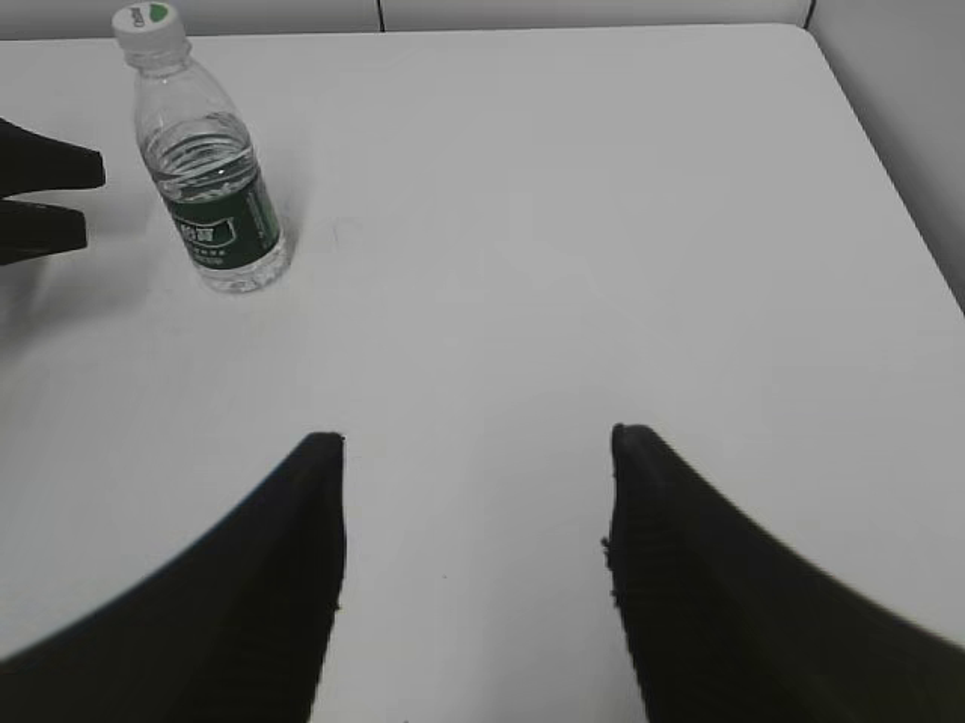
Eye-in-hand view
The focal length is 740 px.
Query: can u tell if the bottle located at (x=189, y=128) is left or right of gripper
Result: Left.
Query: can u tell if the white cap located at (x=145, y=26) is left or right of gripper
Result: Left.
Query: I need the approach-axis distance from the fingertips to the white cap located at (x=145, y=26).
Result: 25.9 cm.
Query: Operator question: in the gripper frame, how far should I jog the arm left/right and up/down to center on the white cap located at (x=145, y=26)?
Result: Left 14.2 cm; up 6.1 cm.
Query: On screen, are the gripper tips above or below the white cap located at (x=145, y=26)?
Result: Below.
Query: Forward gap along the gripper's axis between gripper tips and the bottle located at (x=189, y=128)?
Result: 27.0 cm.
